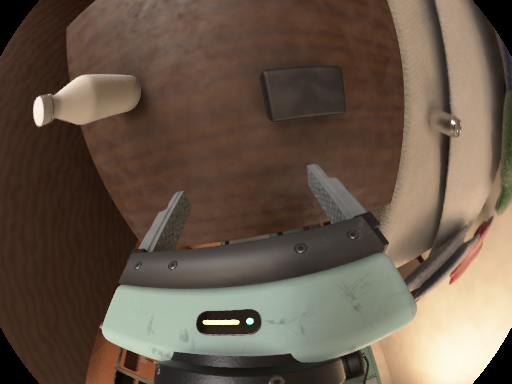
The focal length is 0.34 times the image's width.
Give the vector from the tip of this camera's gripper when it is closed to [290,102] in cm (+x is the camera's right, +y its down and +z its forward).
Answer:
(6.3, -13.7, 9.4)

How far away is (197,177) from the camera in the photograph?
0.370 meters

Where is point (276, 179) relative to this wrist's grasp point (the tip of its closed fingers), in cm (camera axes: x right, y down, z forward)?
(5.4, -2.4, 23.1)

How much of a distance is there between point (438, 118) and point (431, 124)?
0.039 m

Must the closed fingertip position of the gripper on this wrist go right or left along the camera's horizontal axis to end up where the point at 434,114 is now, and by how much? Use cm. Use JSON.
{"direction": "right", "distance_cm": 53.9}

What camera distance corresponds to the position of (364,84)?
273mm

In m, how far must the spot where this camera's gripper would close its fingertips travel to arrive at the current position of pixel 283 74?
0.195

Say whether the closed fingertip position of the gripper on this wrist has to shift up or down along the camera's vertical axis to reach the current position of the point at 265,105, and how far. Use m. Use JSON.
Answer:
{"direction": "up", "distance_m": 0.149}

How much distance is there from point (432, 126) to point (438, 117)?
0.043 metres

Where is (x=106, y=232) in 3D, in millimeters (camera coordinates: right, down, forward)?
(-574, 156, 484)

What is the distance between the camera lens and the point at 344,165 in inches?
14.64

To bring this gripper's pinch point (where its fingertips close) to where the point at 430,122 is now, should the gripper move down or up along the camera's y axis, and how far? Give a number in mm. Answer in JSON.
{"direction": "up", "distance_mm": 208}

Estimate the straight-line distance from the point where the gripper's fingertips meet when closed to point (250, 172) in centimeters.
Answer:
22.2

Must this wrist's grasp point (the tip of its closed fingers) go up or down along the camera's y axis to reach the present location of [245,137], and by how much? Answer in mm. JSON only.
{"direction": "up", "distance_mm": 103}

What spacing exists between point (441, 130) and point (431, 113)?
0.060m

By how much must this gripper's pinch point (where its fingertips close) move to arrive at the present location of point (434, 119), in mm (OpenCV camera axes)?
(537, -210, 134)

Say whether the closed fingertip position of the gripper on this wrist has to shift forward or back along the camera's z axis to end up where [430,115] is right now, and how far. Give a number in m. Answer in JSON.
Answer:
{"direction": "forward", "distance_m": 0.146}

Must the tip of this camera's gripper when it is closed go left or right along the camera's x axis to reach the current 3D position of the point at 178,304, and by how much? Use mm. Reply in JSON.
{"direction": "left", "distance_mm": 16}

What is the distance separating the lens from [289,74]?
0.729ft

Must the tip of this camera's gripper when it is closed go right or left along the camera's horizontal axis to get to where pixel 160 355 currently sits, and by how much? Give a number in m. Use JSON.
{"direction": "left", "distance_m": 0.019}
